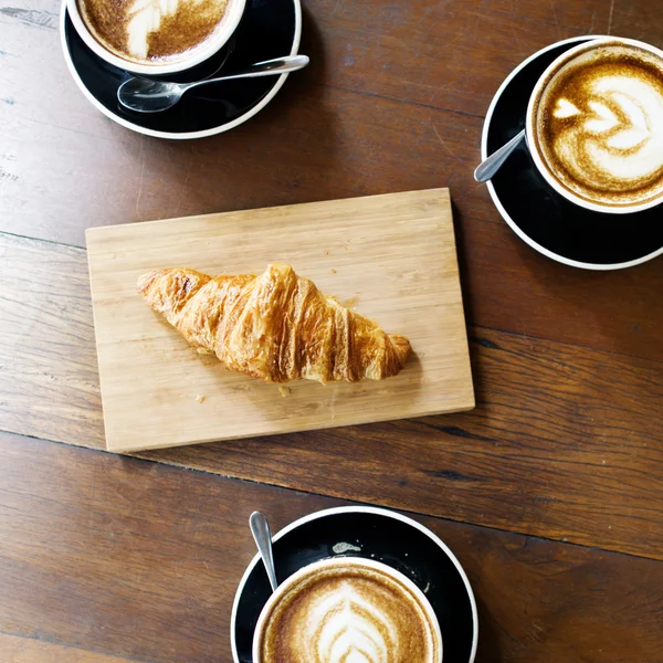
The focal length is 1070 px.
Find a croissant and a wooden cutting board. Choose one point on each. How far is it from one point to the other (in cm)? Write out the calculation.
Croissant: pixel (273, 326), depth ≈ 63.6 cm
Wooden cutting board: pixel (319, 249), depth ≈ 68.1 cm
Difference in the image plane ≈ 5.6 cm
Depth difference = 68.1 − 63.6 = 4.5 cm
Distance = √(difference in the image plane² + depth difference²) = √(5.6² + 4.5²) = 7.2 cm
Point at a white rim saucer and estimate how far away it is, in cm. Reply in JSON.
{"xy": [356, 511], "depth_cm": 66.0}
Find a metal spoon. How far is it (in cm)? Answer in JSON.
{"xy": [175, 91], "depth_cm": 65.0}
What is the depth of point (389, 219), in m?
0.683
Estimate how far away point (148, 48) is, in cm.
62.4
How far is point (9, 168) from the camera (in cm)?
69.9
